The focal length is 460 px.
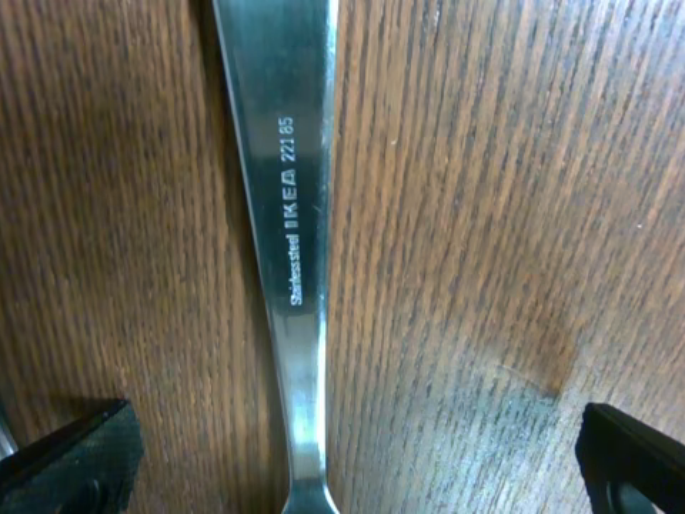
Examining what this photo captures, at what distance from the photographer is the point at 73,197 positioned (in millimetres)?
77

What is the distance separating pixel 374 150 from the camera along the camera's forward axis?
75 millimetres

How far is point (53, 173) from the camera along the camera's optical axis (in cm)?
7.5

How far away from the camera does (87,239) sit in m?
0.08

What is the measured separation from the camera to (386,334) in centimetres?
9.2

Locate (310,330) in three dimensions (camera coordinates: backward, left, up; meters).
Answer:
(-0.084, 0.006, -0.013)

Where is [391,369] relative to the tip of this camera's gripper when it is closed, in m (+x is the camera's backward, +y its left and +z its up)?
(-0.001, -0.008, 0.011)

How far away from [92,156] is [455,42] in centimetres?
5.9

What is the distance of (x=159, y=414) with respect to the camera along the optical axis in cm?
9.8

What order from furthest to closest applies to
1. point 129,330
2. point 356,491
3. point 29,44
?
1. point 356,491
2. point 129,330
3. point 29,44

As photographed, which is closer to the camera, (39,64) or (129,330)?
(39,64)

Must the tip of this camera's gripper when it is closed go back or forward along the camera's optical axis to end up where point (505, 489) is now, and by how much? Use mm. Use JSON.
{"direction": "forward", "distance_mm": 19}

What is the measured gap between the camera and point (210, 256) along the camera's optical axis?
82 millimetres

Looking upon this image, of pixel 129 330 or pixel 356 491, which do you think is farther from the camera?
pixel 356 491

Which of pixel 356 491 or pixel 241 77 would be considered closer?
pixel 241 77

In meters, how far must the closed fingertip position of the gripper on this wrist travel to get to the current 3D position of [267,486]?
0.03

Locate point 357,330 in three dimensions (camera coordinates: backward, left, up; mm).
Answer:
(-91, -3, -14)

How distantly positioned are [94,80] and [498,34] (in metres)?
0.06

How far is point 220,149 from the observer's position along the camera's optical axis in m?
0.07

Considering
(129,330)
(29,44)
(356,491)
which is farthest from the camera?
(356,491)

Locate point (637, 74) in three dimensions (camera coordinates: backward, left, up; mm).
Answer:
(-72, -47, 29)

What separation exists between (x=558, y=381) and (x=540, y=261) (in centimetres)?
3.1

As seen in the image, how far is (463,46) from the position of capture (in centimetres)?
6.9

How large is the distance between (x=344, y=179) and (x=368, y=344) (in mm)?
34

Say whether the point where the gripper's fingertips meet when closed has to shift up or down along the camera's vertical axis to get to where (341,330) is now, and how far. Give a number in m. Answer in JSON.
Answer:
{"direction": "up", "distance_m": 0.020}

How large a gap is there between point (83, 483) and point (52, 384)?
0.079ft
